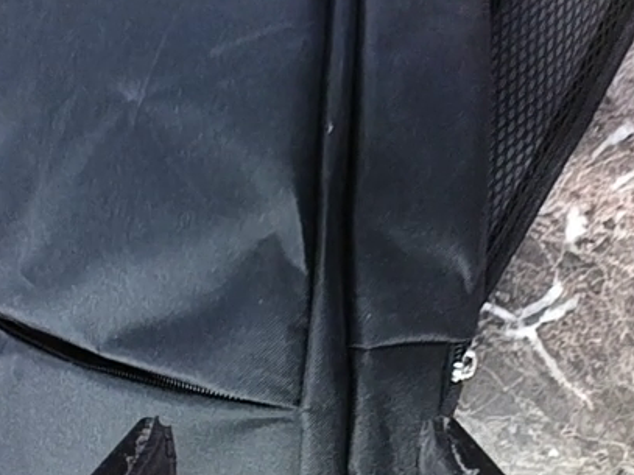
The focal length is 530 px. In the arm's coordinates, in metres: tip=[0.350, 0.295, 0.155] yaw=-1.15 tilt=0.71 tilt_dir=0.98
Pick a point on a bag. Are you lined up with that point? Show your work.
Bag: pixel (153, 111)
Spot straight below the gripper: (383, 374)
Offset right in the picture ~ -0.071 m
Offset up in the picture ~ 0.083 m
Picture right, in the arm's axes = (cos(yaw), sin(yaw)) = (cos(-1.15), sin(-1.15)) = (0.408, -0.913)
Picture up, in the arm's axes = (-sin(yaw), cos(yaw)) = (0.913, 0.408)
Move = offset right * picture right + offset up * picture up = -0.071 * (0.408, -0.913) + 0.083 * (0.913, 0.408) = (0.047, 0.099) m
Goal = tip + move = (0.350, 0.295) + (0.047, 0.099) = (0.397, 0.394) m
Length of the move = sqrt(0.047**2 + 0.099**2) = 0.110 m
Lined up (within 0.02 m)? 0.110 >= 0.02, so no
